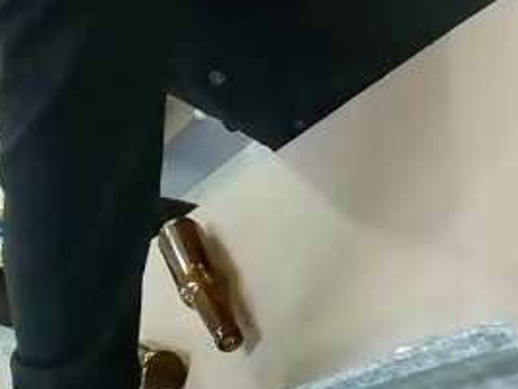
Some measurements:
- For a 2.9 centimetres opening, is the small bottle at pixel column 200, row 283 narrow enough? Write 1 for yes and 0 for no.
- 0
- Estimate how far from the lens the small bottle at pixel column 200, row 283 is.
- 27.7 inches.
